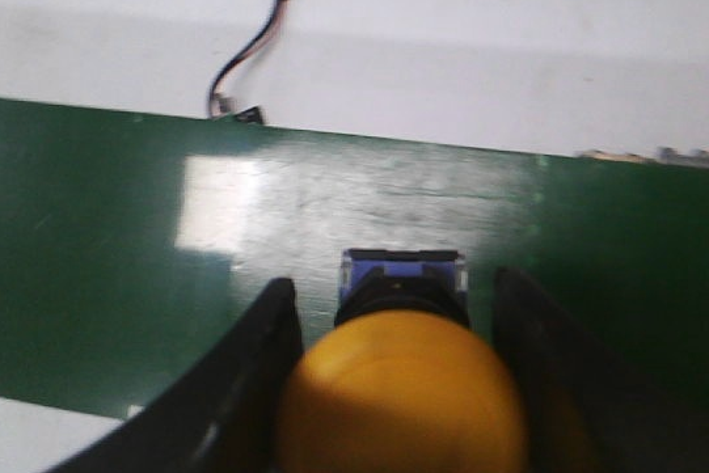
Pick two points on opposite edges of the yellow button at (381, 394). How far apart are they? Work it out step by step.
Real size ≈ 2.7 cm
Opposite edges: (285, 394), (518, 394)
Size in pixels = 518 - 285 = 233 px
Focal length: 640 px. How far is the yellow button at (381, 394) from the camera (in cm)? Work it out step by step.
Depth = focal length × real size / size in pixels = 640 × 2.7 / 233 = 7.4 cm
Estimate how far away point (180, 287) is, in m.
0.31
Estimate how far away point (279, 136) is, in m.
0.32
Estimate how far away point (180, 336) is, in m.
0.31
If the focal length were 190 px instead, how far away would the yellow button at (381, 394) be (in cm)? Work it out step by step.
Depth = focal length × real size / size in pixels = 190 × 2.7 / 233 = 2.2 cm
